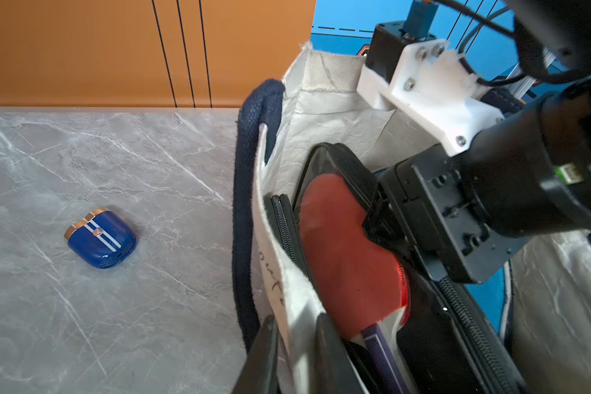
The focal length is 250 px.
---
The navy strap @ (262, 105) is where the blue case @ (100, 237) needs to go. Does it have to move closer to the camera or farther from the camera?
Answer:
closer
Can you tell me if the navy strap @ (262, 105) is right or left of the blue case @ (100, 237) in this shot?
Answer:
right
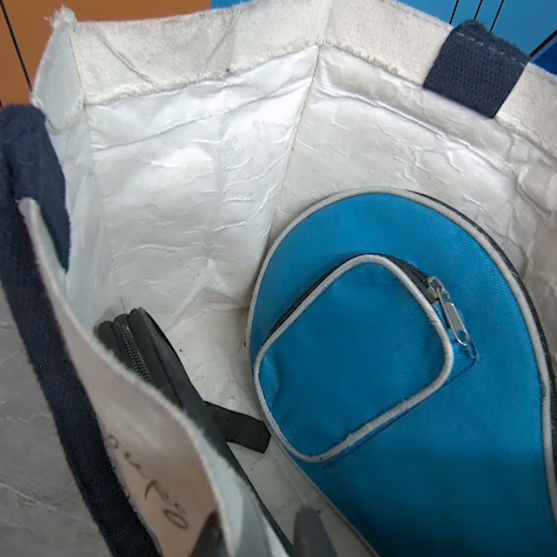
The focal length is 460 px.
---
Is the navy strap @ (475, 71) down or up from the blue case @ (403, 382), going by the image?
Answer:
up
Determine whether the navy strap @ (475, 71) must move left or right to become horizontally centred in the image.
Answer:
left
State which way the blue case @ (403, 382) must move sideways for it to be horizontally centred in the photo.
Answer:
left
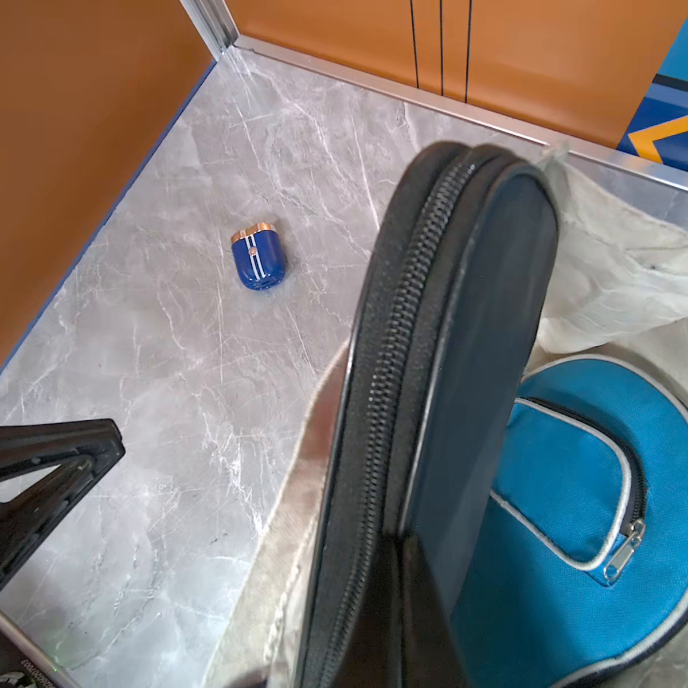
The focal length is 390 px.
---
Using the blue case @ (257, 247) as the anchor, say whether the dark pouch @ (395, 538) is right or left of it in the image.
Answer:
right
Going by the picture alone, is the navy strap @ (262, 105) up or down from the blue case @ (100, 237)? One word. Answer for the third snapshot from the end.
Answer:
up
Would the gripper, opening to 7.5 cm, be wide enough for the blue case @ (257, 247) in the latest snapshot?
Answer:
yes
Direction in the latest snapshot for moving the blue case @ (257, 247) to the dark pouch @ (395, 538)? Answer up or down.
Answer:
down
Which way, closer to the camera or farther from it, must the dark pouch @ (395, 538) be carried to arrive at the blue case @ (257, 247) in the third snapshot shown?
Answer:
farther
